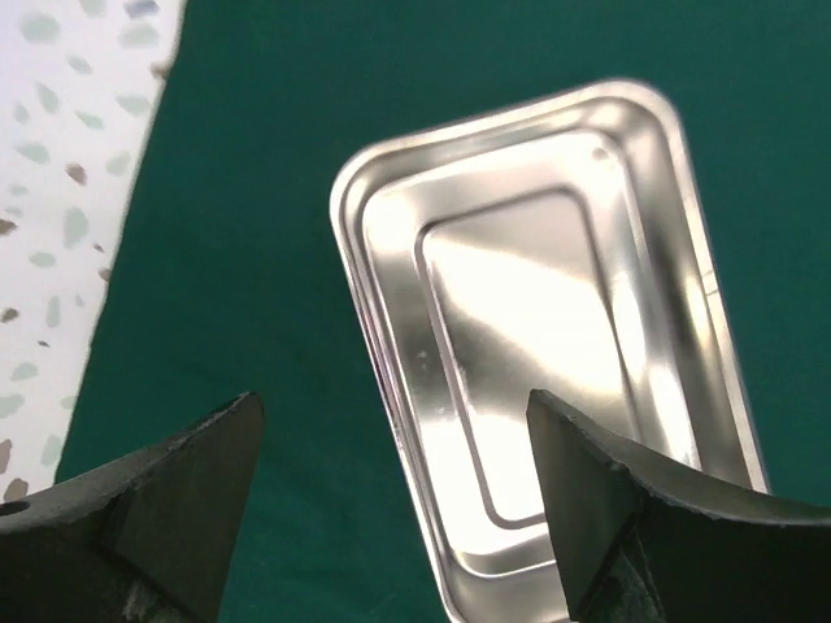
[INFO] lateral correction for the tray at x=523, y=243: right
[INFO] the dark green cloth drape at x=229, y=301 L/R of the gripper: left
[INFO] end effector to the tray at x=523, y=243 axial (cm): 13
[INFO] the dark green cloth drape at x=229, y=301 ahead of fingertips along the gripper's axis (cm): 10
